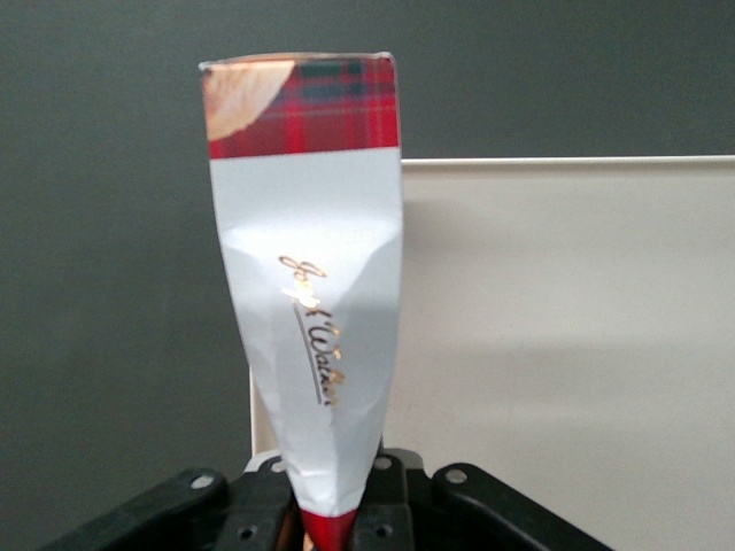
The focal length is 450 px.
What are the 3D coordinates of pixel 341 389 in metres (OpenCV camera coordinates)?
(-0.006, 0.023, 0.095)

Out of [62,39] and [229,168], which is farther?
[62,39]

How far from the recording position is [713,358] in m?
0.234

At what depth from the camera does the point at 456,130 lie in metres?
0.237

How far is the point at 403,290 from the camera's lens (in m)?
0.237

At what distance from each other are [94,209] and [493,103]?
224 mm

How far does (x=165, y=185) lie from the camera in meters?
0.242

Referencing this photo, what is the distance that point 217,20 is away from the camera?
0.240 m

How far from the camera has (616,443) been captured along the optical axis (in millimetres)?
238

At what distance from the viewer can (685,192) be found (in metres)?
0.234

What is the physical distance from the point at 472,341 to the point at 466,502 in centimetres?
14.3

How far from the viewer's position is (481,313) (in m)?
0.236

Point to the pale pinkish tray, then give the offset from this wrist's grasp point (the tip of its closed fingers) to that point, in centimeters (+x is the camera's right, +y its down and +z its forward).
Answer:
(574, 333), offset (12.1, -2.5, 7.2)

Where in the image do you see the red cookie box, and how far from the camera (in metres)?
(314, 287), 0.094 metres

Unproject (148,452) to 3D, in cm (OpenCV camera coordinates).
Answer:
(-12.4, 9.6, 24.7)

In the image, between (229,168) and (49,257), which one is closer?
(229,168)

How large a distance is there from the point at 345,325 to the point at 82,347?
22.0cm
